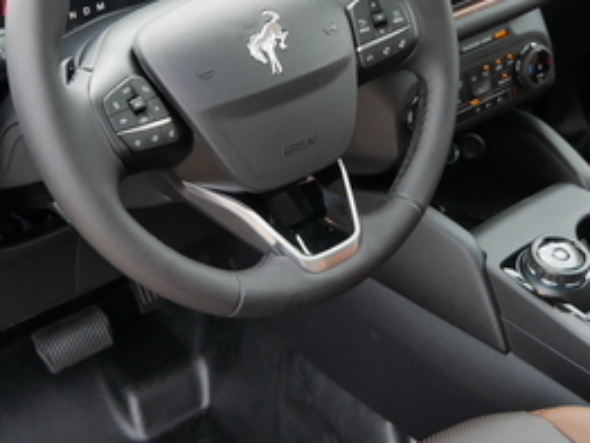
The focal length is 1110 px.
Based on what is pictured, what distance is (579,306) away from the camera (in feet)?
4.89

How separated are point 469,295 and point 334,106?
524 millimetres

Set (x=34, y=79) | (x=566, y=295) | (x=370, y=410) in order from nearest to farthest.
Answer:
(x=34, y=79) → (x=566, y=295) → (x=370, y=410)

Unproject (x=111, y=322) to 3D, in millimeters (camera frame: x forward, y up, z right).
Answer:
(2023, -183, -332)

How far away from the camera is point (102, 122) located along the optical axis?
39.7 inches

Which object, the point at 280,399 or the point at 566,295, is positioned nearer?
the point at 566,295

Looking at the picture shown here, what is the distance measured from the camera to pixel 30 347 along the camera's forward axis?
6.36 feet

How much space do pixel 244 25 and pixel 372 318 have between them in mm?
725

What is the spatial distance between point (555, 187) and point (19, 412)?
38.2 inches

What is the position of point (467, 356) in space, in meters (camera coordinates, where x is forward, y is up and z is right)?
(1.59, -0.19, 0.25)

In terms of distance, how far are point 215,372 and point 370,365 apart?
0.38 m

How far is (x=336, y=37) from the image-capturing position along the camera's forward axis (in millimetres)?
1128

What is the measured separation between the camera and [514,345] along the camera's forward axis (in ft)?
5.00

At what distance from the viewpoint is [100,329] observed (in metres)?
1.89

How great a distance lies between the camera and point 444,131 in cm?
119

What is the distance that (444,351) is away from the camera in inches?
63.3

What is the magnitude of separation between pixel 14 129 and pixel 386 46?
0.43 m

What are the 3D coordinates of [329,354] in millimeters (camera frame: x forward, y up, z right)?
(1831, -218, 58)

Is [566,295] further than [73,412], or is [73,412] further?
[73,412]

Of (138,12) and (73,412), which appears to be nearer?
(138,12)

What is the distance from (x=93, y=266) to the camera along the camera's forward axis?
5.42 ft

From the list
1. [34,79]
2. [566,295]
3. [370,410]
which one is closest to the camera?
[34,79]

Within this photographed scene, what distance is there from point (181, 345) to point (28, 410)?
0.95 feet
